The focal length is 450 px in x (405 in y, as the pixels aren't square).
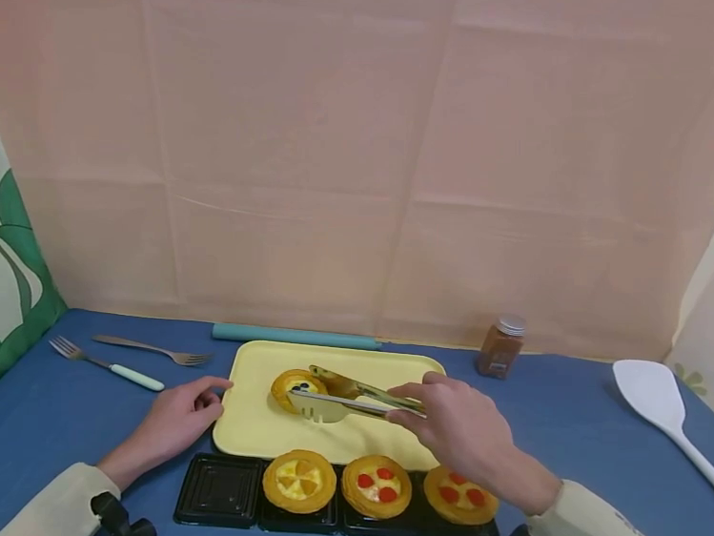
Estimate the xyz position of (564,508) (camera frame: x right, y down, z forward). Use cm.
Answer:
(15.8, 20.3, 35.0)

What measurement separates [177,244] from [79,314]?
0.228 metres

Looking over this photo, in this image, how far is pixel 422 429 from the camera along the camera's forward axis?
1.445 ft

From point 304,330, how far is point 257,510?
33.0 centimetres

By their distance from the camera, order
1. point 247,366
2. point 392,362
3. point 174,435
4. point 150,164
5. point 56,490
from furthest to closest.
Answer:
point 392,362 > point 247,366 > point 150,164 > point 174,435 > point 56,490

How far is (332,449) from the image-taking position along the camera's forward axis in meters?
0.536

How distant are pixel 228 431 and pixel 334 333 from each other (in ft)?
0.876

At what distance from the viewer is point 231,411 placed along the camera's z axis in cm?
55.1

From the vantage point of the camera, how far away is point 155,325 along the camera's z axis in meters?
0.695

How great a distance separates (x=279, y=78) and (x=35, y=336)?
519mm

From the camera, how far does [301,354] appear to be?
67.5 centimetres

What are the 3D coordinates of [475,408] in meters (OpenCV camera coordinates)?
(0.110, 0.145, 0.424)

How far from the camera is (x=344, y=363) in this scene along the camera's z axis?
0.669m

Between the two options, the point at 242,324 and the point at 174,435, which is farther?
the point at 242,324

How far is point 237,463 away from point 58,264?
16.68 inches

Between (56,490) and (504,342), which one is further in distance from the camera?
(504,342)

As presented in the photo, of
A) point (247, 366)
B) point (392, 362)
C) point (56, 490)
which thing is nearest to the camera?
point (56, 490)

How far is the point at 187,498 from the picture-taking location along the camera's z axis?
17.24 inches

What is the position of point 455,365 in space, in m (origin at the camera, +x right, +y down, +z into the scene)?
(0.155, 0.172, 0.721)

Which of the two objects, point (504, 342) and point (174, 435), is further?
point (504, 342)

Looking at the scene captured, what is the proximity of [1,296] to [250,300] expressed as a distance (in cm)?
32.6

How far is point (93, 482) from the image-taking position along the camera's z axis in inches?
14.96

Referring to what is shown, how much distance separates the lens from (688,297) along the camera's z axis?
80.2 centimetres
